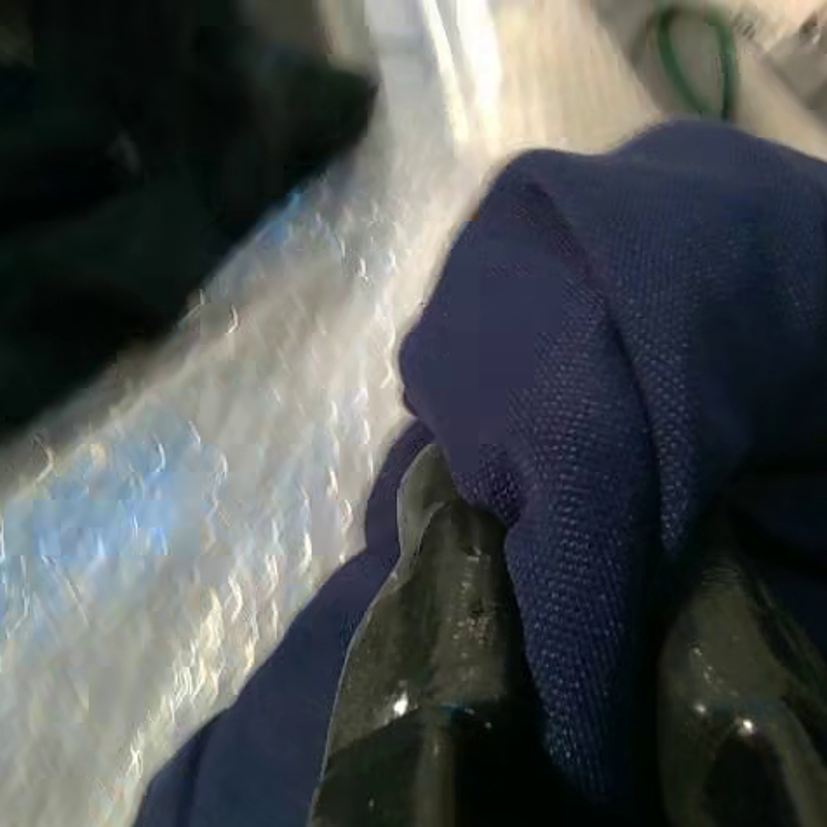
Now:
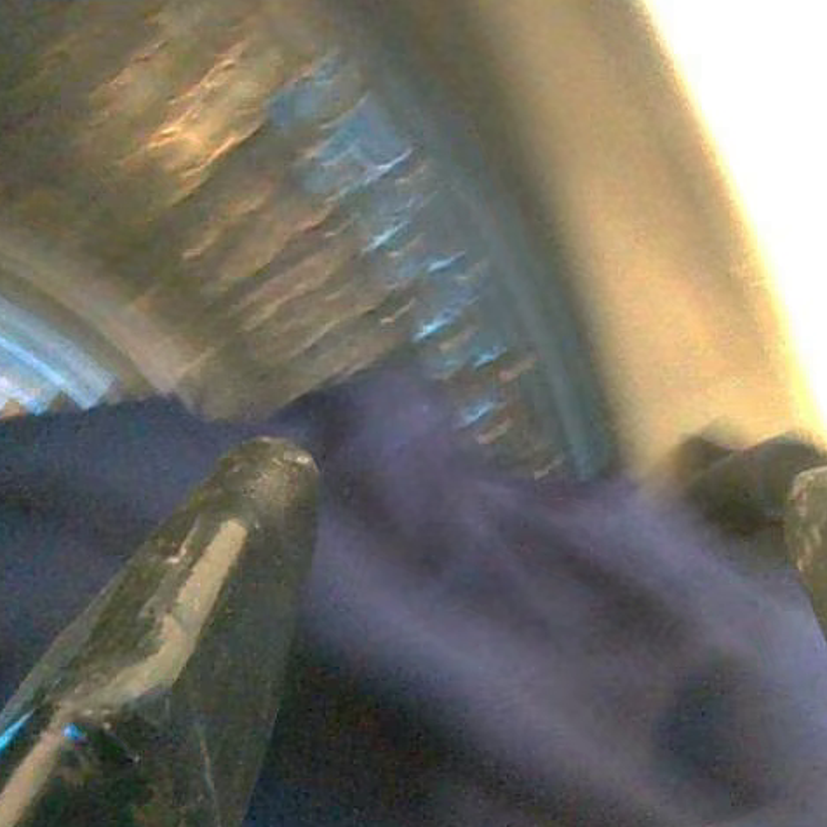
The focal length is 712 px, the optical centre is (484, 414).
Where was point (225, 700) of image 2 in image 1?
on the gripper
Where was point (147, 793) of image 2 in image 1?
on the gripper
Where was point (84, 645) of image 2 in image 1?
on the gripper
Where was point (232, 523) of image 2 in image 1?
on the gripper
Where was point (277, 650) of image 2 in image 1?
on the gripper
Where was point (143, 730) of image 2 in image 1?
on the gripper
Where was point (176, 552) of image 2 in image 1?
on the gripper
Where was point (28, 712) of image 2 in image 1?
on the gripper
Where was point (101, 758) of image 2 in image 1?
on the gripper
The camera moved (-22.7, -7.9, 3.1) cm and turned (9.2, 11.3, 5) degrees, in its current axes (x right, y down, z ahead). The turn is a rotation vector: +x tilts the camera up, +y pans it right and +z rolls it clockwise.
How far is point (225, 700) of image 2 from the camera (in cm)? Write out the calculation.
In image 1: it moves with the camera, so can't triangulate
Depth: about 6.6 cm
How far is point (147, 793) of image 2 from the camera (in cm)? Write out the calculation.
In image 1: it moves with the camera, so can't triangulate
Depth: about 5.7 cm
